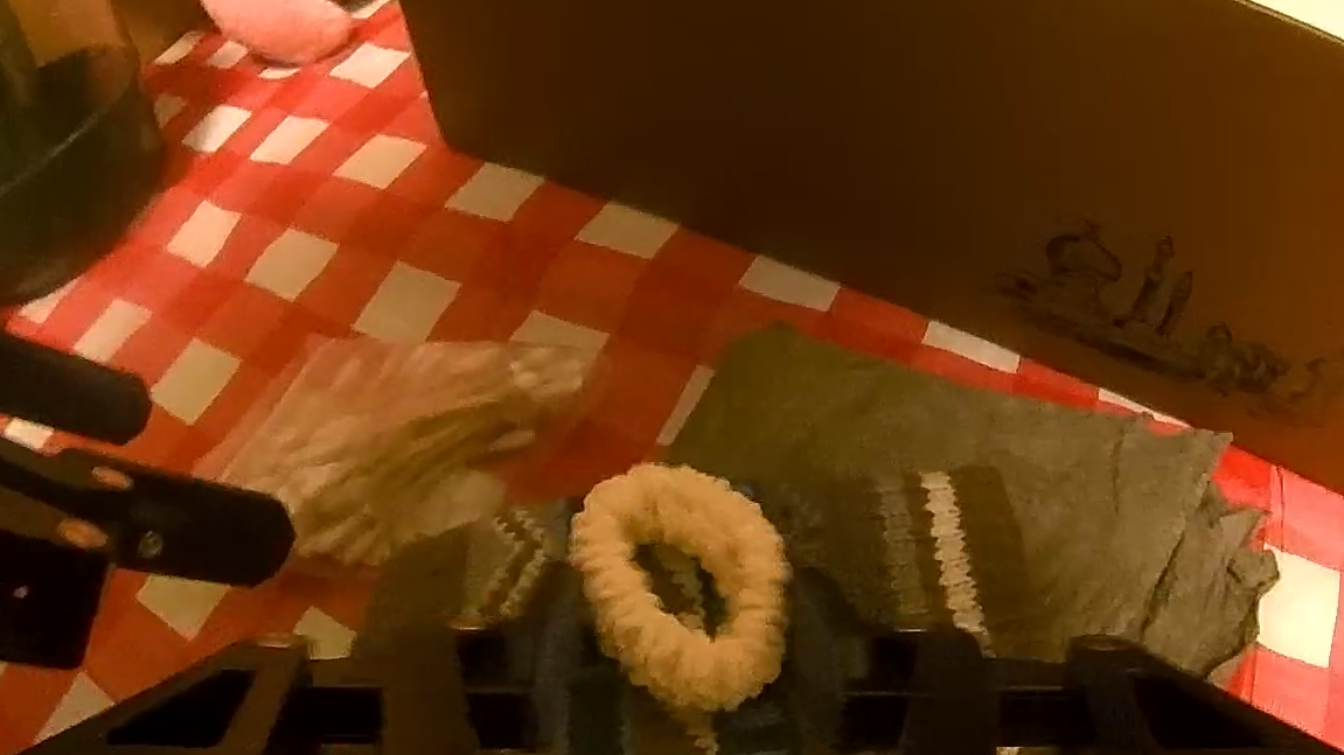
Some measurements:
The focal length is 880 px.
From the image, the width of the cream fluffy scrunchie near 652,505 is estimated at 35 mm.
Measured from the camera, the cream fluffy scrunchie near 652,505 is 153 mm away.
